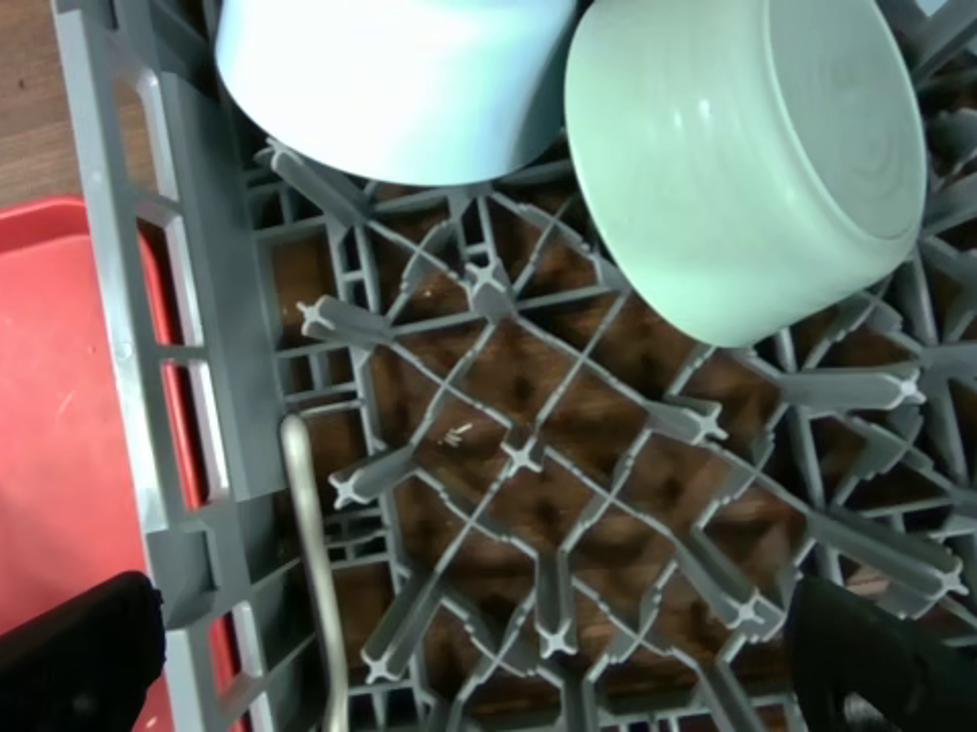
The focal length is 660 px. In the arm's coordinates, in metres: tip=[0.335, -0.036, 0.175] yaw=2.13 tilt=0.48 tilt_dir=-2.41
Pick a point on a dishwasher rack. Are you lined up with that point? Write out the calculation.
Dishwasher rack: at (520, 440)
Where the gripper would land: (510, 469)
Offset right in the picture ≈ 0.003 m
Offset up in the picture ≈ 0.011 m
Picture right, in the arm's axes = (cos(yaw), sin(yaw)) = (cos(2.13), sin(2.13)) = (-0.531, 0.848)
Picture up, in the arm's axes = (-sin(yaw), cos(yaw)) = (-0.848, -0.531)
Move = offset right · picture right + offset up · picture up = 0.003 · (-0.531, 0.848) + 0.011 · (-0.848, -0.531) = (-0.011, -0.003) m
Target = tip + move = (0.335, -0.036) + (-0.011, -0.003) = (0.324, -0.039) m
Distance to move = √((-0.011)² + (-0.003)²) = 0.011 m
Lined up (within 0.02 m)? 0.011 < 0.02, so yes
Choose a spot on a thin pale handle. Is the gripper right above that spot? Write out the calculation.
Thin pale handle: at (318, 560)
Where the gripper would land: (510, 469)
Offset right in the picture ≈ -0.073 m
Offset up in the picture ≈ -0.036 m
Picture right, in the arm's axes = (cos(yaw), sin(yaw)) = (cos(2.13), sin(2.13)) = (-0.531, 0.848)
Picture up, in the arm's axes = (-sin(yaw), cos(yaw)) = (-0.848, -0.531)
Move = offset right · picture right + offset up · picture up = -0.073 · (-0.531, 0.848) + (-0.036) · (-0.848, -0.531) = (0.069, -0.043) m
Target = tip + move = (0.335, -0.036) + (0.069, -0.043) = (0.404, -0.079) m
Distance to move = √(0.069² + (-0.043)²) = 0.081 m
Lined up (within 0.02 m)? 0.081 ≥ 0.02, so no
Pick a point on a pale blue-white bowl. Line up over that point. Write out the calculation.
Pale blue-white bowl: at (387, 82)
Where the gripper would land: (510, 469)
Offset right in the picture ≈ -0.032 m
Offset up in the picture ≈ 0.115 m
Picture right, in the arm's axes = (cos(yaw), sin(yaw)) = (cos(2.13), sin(2.13)) = (-0.531, 0.848)
Picture up, in the arm's axes = (-sin(yaw), cos(yaw)) = (-0.848, -0.531)
Move = offset right · picture right + offset up · picture up = -0.032 · (-0.531, 0.848) + 0.115 · (-0.848, -0.531) = (-0.081, -0.088) m
Target = tip + move = (0.335, -0.036) + (-0.081, -0.088) = (0.254, -0.124) m
Distance to move = √((-0.081)² + (-0.088)²) = 0.120 m
Lined up before moving (within 0.02 m)? 0.120 ≥ 0.02, so no
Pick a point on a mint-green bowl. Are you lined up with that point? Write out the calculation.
Mint-green bowl: at (754, 151)
Where the gripper would land: (510, 469)
Offset right in the picture ≈ 0.060 m
Offset up in the picture ≈ 0.087 m
Picture right, in the arm's axes = (cos(yaw), sin(yaw)) = (cos(2.13), sin(2.13)) = (-0.531, 0.848)
Picture up, in the arm's axes = (-sin(yaw), cos(yaw)) = (-0.848, -0.531)
Move = offset right · picture right + offset up · picture up = 0.060 · (-0.531, 0.848) + 0.087 · (-0.848, -0.531) = (-0.106, 0.005) m
Target = tip + move = (0.335, -0.036) + (-0.106, 0.005) = (0.229, -0.031) m
Distance to move = √((-0.106)² + 0.005²) = 0.106 m
Lined up (within 0.02 m)? 0.106 ≥ 0.02, so no
